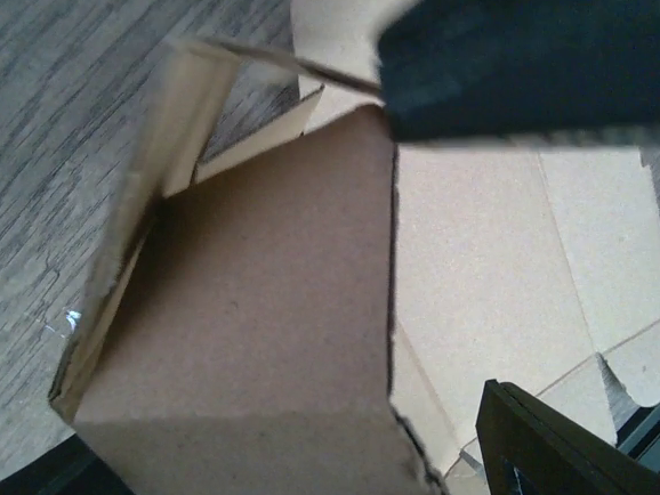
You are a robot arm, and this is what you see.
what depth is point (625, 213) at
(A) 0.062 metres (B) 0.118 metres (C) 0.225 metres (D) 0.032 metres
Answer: (C) 0.225 metres
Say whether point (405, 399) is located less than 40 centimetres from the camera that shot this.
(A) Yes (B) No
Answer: (A) Yes
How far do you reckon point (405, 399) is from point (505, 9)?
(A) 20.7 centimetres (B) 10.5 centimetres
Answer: (A) 20.7 centimetres
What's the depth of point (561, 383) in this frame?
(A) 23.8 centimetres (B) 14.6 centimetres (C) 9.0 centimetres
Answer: (A) 23.8 centimetres
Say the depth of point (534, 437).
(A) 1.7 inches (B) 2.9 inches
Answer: (B) 2.9 inches
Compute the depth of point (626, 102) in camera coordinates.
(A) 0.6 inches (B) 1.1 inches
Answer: (B) 1.1 inches
